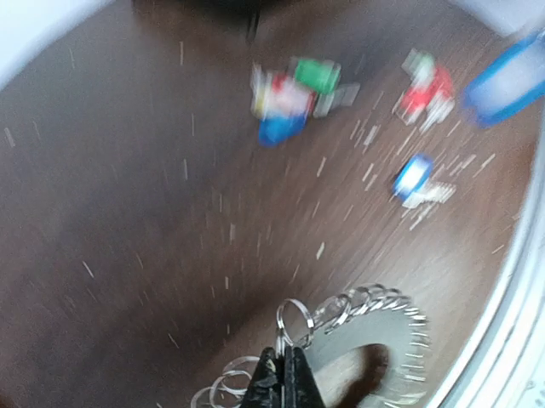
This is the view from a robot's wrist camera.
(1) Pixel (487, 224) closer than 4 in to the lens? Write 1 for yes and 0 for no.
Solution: 0
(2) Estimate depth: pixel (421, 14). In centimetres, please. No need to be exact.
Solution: 37 cm
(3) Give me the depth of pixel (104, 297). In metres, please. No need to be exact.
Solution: 0.20 m
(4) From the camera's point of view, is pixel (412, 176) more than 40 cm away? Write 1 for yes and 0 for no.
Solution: 0
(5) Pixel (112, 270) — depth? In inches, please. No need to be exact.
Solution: 8 in
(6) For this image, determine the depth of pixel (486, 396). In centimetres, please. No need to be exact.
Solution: 18 cm
